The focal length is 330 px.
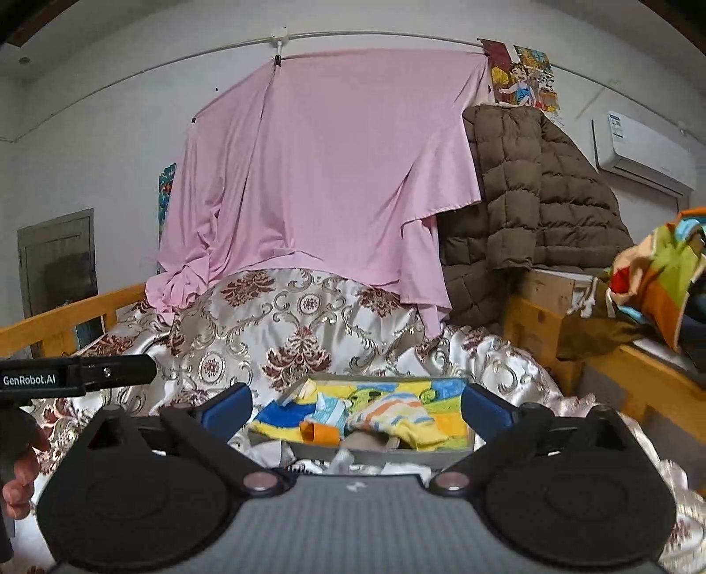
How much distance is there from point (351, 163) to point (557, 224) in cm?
77.0

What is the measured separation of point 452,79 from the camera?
3.545ft

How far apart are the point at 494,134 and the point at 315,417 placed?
0.813 meters

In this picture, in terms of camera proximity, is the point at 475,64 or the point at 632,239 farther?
the point at 632,239

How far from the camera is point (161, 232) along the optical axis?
1275mm

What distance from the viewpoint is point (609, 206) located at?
0.719 m

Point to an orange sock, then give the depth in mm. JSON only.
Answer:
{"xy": [320, 433], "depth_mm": 459}

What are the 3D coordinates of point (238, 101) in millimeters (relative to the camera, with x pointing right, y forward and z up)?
(-509, 1139, 878)

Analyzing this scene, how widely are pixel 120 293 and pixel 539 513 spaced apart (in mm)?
1088

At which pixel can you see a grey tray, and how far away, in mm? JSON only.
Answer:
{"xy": [397, 457], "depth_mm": 415}

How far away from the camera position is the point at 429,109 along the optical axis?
3.619 ft

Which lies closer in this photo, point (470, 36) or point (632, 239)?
point (470, 36)

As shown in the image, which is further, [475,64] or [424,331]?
[475,64]

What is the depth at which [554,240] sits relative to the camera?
71.2 cm

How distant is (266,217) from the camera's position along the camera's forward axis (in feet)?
3.936

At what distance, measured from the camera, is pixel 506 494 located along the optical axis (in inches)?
1.85

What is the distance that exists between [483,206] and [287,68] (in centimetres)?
103.9

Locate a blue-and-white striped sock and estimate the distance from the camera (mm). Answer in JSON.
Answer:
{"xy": [329, 411], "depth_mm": 517}

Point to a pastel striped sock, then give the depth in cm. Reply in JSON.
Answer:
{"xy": [393, 413], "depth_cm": 46.3}

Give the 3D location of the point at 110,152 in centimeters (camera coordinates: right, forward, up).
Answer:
(-127.9, 118.9, 79.9)

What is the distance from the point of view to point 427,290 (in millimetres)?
873
